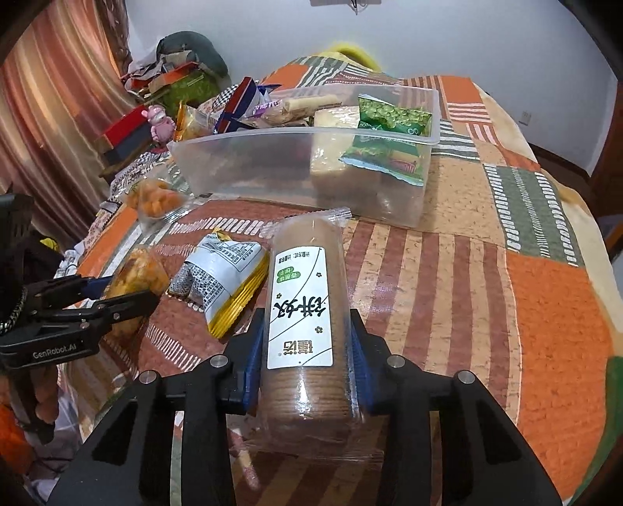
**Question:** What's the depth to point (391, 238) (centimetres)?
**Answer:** 15.5 cm

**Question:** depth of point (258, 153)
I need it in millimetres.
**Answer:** 165 mm

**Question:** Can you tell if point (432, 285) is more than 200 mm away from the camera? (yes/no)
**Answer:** no

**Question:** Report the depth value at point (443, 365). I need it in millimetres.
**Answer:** 94 mm

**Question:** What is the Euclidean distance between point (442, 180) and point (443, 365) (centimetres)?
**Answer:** 16.5 cm

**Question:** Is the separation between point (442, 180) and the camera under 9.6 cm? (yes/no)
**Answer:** no

